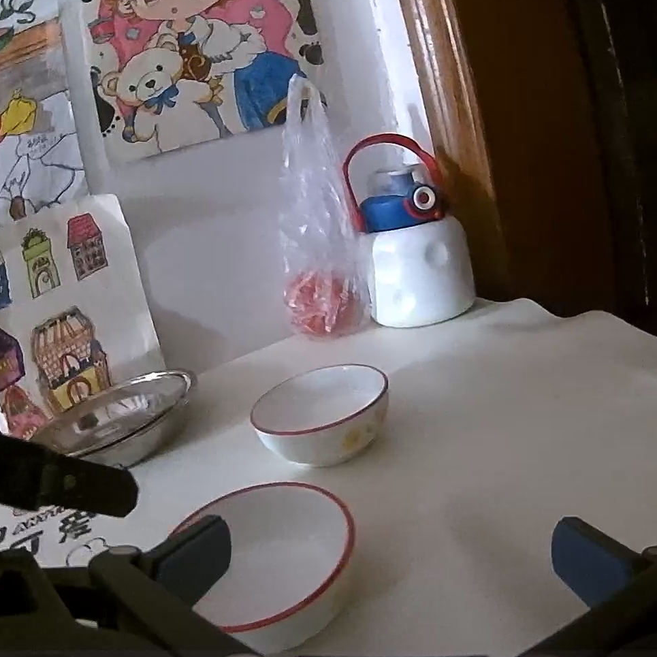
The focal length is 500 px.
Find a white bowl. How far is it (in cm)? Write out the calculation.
Pixel: (318, 431)
Edges: (260, 438), (387, 396)
Size in the image = √((387 - 260)² + (438 - 396)²) = 134 px
Real size ≈ 7.7 cm
Depth = focal length · real size / size in the image = 500 · 7.7 / 134 = 28.7 cm
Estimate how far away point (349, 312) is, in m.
0.49
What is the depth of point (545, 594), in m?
0.18
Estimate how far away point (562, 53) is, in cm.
48.0
